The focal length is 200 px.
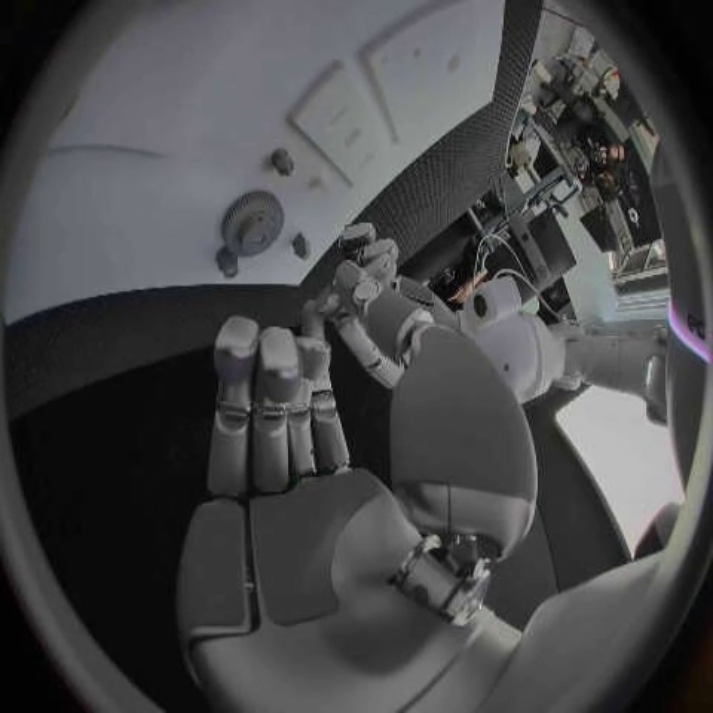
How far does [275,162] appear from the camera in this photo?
12.3 centimetres

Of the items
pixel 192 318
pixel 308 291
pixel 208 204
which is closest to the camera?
pixel 208 204

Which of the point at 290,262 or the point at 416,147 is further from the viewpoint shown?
the point at 290,262

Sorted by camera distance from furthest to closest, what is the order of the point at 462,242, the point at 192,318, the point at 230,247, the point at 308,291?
the point at 462,242 > the point at 308,291 > the point at 192,318 > the point at 230,247

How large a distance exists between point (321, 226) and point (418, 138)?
153 millimetres

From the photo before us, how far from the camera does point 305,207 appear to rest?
0.194 m

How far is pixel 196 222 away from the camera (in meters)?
0.122

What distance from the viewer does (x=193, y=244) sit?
0.136m

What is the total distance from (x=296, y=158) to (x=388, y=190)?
0.539 feet

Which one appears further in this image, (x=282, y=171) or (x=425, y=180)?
(x=425, y=180)

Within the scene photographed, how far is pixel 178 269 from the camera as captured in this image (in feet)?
0.470

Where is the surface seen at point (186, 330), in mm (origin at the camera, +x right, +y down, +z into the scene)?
(-229, -28, 223)

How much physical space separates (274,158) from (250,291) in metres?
0.173

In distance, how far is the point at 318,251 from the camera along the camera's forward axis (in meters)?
0.290

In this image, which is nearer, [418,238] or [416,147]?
[416,147]

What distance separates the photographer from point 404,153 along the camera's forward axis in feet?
0.631

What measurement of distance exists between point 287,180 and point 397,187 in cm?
18.1

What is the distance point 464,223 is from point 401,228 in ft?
2.970

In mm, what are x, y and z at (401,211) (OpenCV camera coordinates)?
(95, -213, 326)

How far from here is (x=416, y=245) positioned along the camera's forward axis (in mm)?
546

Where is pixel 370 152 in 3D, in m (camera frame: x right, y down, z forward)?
(0.021, -0.169, 0.166)

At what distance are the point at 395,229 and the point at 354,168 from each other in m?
0.229

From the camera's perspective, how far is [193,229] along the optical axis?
0.125 meters
